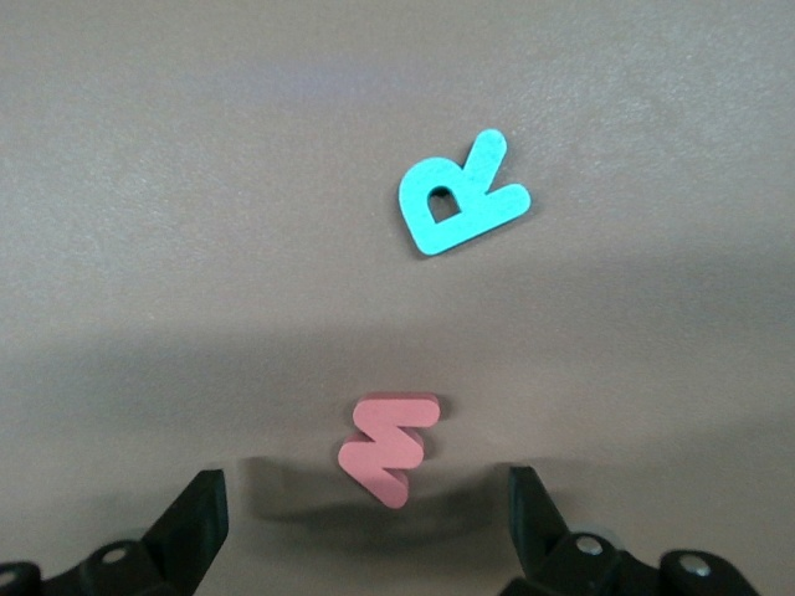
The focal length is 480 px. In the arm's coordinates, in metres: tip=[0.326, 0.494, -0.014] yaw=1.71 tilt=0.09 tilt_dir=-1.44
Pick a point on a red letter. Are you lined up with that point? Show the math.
Red letter: pixel (390, 446)
Where the gripper would land: (368, 474)
Error right in the image: about 0.010 m
Error up in the image: about 0.018 m
Image right, in the arm's axes = (cos(yaw), sin(yaw)) = (cos(1.71), sin(1.71)) = (-0.139, 0.990)
Image up, in the arm's axes = (-sin(yaw), cos(yaw)) = (-0.990, -0.139)
Move = error right * image right + error up * image up = 0.010 * (-0.139, 0.990) + 0.018 * (-0.990, -0.139) = (-0.019, 0.007) m
New position = tip + move = (0.326, 0.494) + (-0.019, 0.007) = (0.307, 0.501) m
Length of the move = sqrt((-0.019)^2 + 0.007^2) = 0.02025 m
Lined up (within 0.02 m)? 0.02025 >= 0.02, so no
